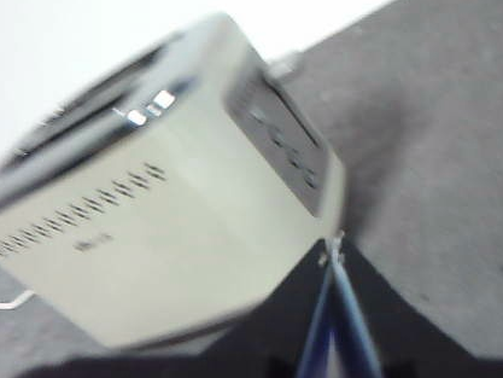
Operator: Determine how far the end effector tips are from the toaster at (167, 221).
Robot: 249 mm
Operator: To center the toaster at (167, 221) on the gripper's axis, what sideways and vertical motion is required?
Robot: left: 106 mm, then down: 98 mm
